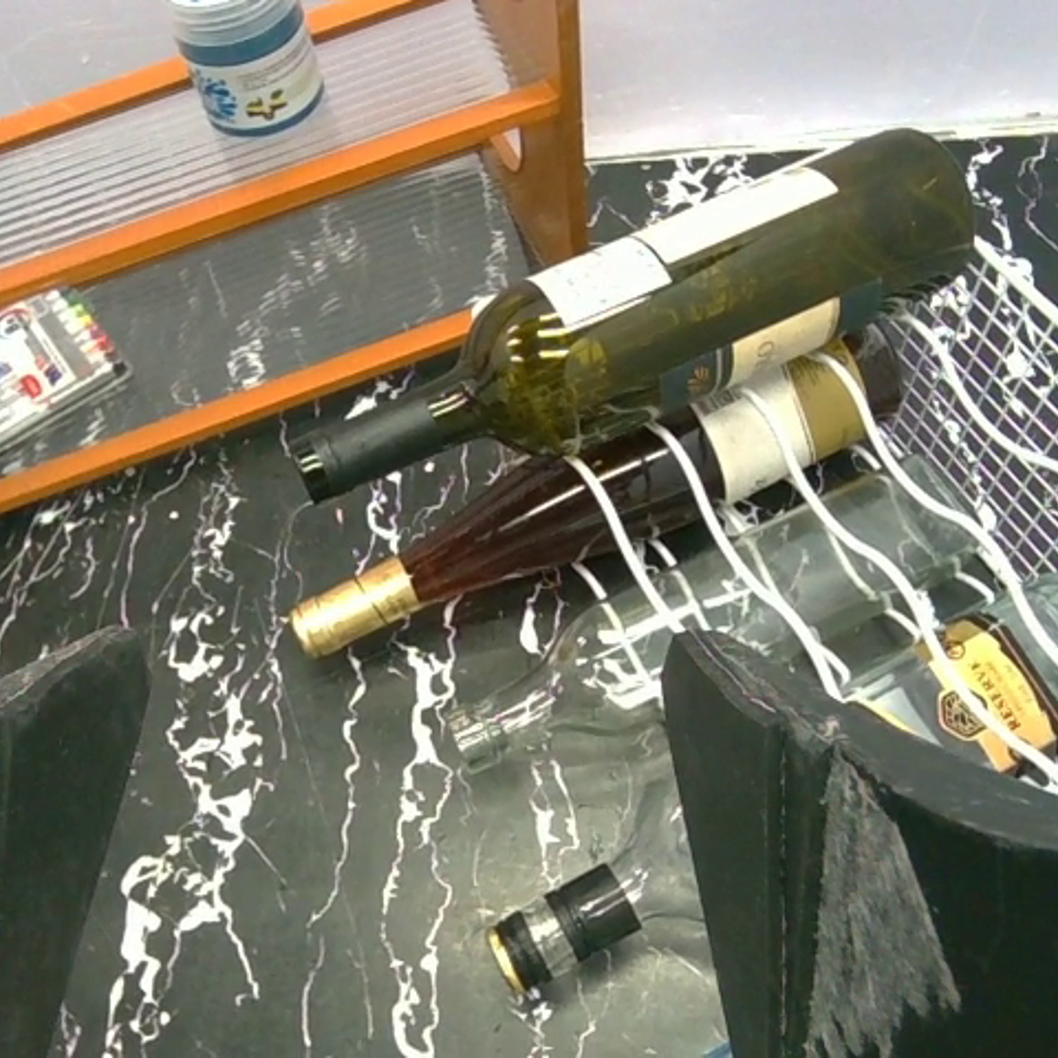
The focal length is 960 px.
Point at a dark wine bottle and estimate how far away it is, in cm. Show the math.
Position in the image: (834, 241)
Edges: (302, 473), (965, 185)
Apparent size = √((965 − 302)² + (473 − 185)²) = 723 px
Physical size ≈ 28.8 cm
Distance = focal length × physical size / apparent size = 960 × 28.8 / 723 = 38.2 cm
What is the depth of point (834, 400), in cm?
45.3
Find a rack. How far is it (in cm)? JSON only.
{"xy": [93, 188], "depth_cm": 49.6}
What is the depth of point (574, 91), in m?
0.46
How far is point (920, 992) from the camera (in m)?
0.07
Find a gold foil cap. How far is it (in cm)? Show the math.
Position in the image: (373, 600)
Edges: (297, 638), (410, 582)
Apparent size = √((410 − 297)² + (638 − 582)²) = 126 px
Physical size ≈ 6.1 cm
Distance = focal length × physical size / apparent size = 960 × 6.1 / 126 = 46.5 cm
